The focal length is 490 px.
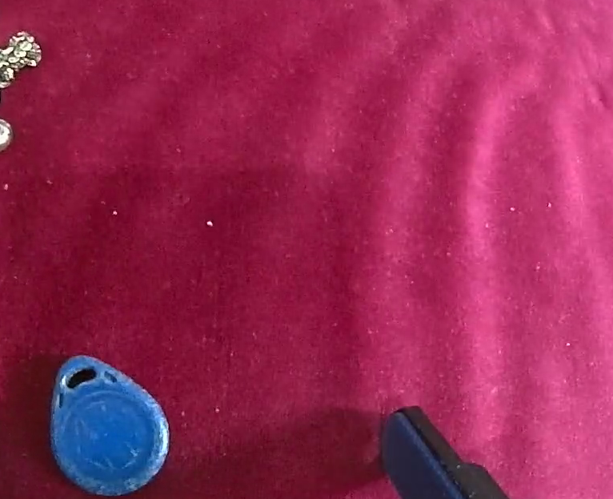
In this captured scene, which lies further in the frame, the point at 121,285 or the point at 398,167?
the point at 398,167

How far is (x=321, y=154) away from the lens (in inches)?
5.59

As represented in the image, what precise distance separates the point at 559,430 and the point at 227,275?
0.374 feet

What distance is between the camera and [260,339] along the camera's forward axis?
11.9cm

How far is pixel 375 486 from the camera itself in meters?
0.11

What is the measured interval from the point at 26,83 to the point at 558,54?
0.23 meters

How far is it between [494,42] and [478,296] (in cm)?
11.5

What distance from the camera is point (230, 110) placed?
14.0 cm

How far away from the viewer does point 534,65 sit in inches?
7.47

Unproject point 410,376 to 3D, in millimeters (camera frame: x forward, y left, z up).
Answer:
(125, -29, -33)

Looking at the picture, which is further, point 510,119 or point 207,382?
point 510,119

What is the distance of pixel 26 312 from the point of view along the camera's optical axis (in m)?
0.11

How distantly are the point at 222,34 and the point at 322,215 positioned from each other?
2.80 inches

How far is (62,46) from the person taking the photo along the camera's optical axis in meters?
0.14

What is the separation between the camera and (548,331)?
0.466 ft

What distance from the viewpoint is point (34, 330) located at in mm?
105

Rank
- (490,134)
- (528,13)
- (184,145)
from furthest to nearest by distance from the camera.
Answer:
(528,13), (490,134), (184,145)

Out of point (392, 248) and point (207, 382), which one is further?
point (392, 248)

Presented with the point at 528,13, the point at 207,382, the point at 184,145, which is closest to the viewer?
the point at 207,382

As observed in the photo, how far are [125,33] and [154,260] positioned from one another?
0.08 metres

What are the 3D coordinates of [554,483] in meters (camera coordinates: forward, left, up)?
(0.125, -0.082, -0.069)

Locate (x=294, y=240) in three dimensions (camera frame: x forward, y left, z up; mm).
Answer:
(130, 3, 2)

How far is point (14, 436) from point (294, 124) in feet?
0.38
